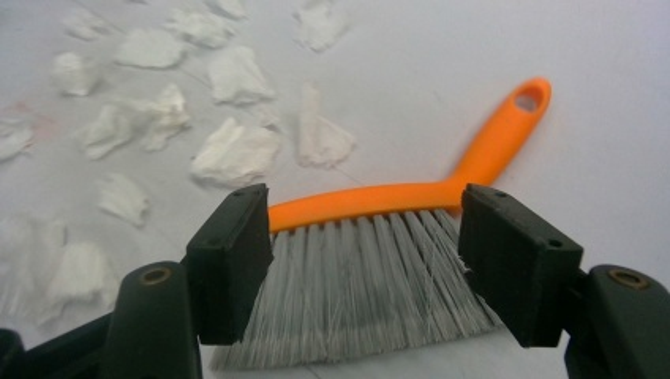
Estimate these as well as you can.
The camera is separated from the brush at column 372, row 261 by 17 centimetres.
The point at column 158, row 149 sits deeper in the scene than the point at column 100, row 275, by 4 centimetres.
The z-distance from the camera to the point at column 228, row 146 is 21 centimetres.
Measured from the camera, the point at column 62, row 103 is 24 centimetres away.
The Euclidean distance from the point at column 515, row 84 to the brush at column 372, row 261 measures 16 centimetres.
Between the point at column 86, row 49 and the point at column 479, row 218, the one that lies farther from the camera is the point at column 86, row 49.
